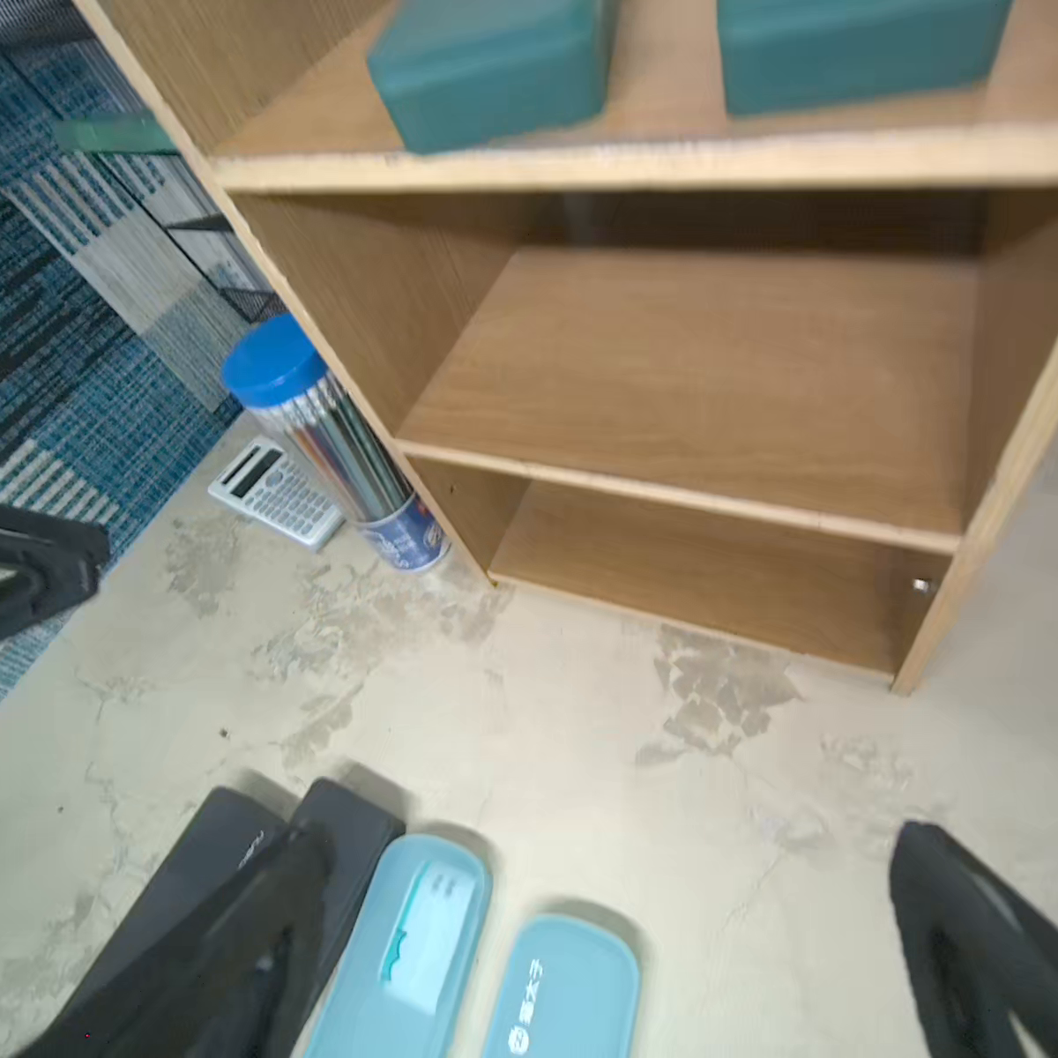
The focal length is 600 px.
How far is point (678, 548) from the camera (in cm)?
45.9
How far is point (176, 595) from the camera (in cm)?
56.7
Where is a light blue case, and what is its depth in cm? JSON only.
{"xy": [400, 982], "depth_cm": 34.0}
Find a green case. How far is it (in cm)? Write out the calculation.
Position in the image: (806, 53)
Edges: (722, 57), (994, 57)
Size in pixels = 994 - 722 = 272 px
Real size ≈ 6.7 cm
Distance from the camera = focal length × real size / size in pixels = 600 × 6.7 / 272 = 14.8 cm
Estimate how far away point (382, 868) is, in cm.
37.6
